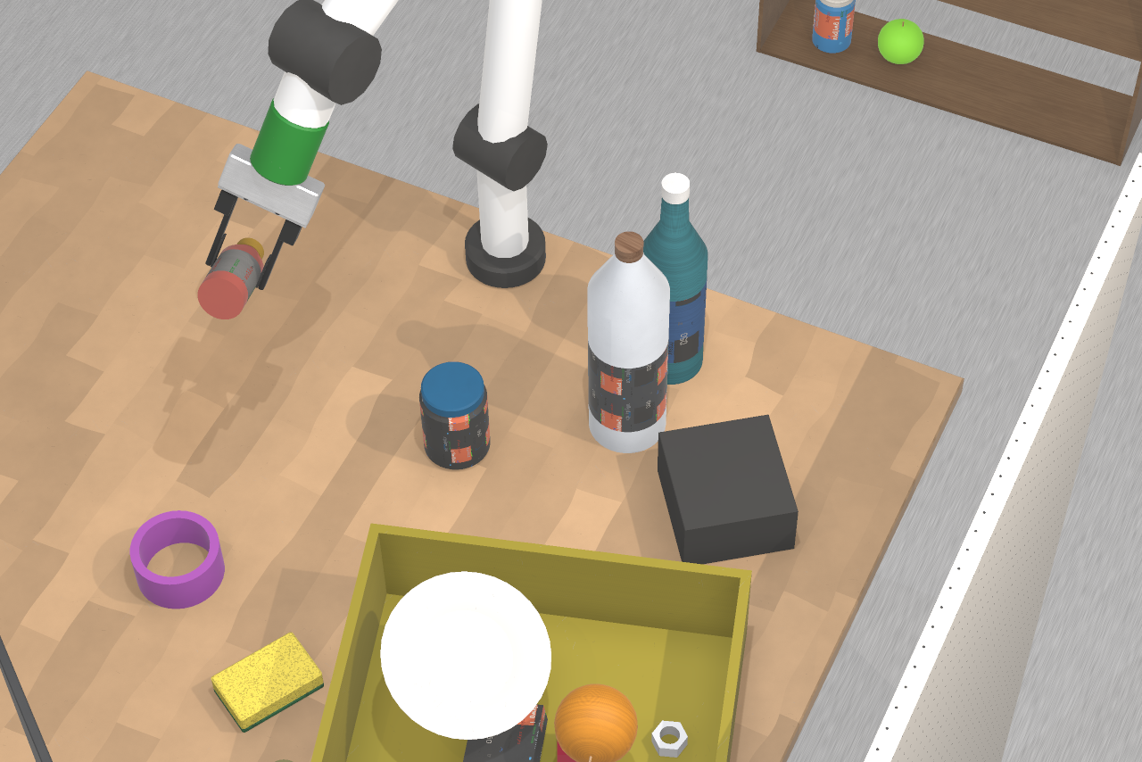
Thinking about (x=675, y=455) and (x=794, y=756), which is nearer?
(x=675, y=455)

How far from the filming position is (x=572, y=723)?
7.820 feet

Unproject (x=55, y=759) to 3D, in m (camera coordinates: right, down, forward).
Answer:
(-0.532, 0.391, 2.506)

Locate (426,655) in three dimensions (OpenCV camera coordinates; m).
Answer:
(-0.146, 0.277, 2.456)

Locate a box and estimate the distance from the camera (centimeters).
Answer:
(726, 490), 261.5 centimeters

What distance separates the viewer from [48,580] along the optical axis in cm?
264.2

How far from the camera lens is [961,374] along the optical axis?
12.839 feet

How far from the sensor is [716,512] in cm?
259.7

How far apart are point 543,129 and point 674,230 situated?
1.670 meters

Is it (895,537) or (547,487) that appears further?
(895,537)

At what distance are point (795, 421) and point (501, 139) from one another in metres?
0.461

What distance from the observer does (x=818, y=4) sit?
427.7cm

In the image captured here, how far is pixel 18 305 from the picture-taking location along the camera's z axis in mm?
2880

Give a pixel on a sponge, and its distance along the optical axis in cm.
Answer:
(267, 682), 252.8 cm

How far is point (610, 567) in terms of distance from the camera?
251.2cm

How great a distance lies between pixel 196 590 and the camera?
260.0 centimetres

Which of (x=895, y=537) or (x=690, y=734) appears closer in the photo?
(x=690, y=734)

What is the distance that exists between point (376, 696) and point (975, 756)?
78.2 cm

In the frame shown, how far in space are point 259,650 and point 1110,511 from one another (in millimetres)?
1666
